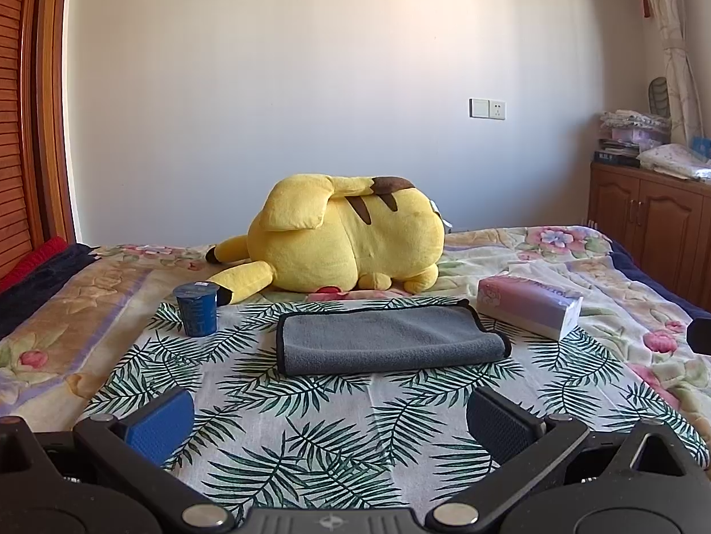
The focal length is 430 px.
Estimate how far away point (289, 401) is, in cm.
43.0
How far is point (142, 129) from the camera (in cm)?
160.3
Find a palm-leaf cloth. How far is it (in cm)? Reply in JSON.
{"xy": [318, 445], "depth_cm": 36.9}
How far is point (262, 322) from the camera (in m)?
0.618
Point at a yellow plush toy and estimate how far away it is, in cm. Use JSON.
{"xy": [347, 240], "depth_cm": 77.4}
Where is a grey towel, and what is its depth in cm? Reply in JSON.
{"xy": [387, 337], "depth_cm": 55.6}
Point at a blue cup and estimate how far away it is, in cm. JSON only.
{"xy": [197, 308], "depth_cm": 56.2}
